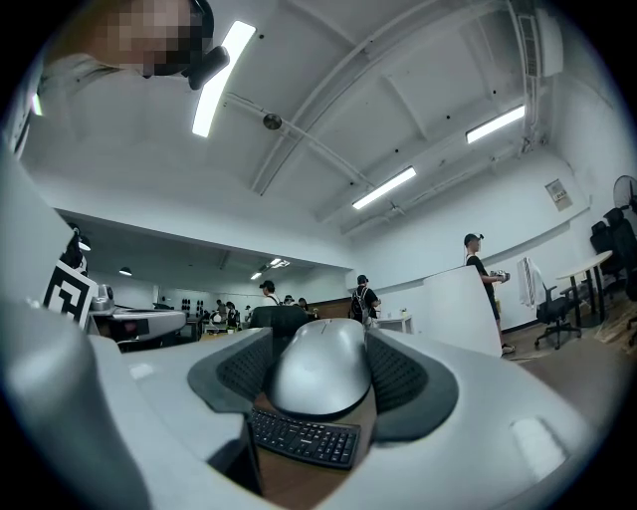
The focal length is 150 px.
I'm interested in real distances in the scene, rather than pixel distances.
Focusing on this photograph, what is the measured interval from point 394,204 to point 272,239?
2.688 meters

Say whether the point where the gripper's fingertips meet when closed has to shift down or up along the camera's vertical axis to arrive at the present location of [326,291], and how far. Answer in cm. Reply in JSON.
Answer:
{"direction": "down", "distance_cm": 123.1}

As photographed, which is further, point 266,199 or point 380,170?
point 266,199

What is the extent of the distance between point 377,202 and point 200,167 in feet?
12.723

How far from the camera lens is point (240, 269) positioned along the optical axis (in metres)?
6.191

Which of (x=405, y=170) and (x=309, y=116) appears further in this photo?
(x=405, y=170)

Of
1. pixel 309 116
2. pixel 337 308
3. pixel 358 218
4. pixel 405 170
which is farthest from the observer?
pixel 337 308

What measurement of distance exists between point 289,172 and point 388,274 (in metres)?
3.274

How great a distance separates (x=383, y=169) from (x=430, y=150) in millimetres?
924

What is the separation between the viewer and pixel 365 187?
9.626ft

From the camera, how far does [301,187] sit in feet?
10.009

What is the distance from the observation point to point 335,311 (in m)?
4.816

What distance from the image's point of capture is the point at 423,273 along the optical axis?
297.4 cm

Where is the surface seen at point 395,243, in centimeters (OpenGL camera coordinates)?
(195.2, 28.0, -355.5)

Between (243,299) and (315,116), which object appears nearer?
(315,116)

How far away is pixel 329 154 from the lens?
7.585 ft

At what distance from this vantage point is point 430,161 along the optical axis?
227.9 cm

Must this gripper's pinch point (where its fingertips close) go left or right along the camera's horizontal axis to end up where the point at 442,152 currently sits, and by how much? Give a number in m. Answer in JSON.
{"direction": "right", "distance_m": 2.359}

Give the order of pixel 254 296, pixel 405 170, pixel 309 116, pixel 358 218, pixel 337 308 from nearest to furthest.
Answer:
pixel 309 116 → pixel 405 170 → pixel 358 218 → pixel 337 308 → pixel 254 296

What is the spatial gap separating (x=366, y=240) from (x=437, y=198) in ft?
7.004

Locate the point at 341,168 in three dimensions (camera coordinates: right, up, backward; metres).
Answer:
(0.428, 1.560, -2.505)

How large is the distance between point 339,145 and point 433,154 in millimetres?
1674

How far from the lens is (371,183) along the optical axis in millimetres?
2493

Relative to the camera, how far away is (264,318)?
784 mm

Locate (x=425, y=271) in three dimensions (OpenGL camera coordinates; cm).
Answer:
(239.1, -37.6, -294.0)

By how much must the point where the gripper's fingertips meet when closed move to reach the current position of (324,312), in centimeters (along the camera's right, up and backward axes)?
(24.3, -200.6, -506.4)

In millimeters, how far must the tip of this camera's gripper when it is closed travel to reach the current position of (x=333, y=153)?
2256
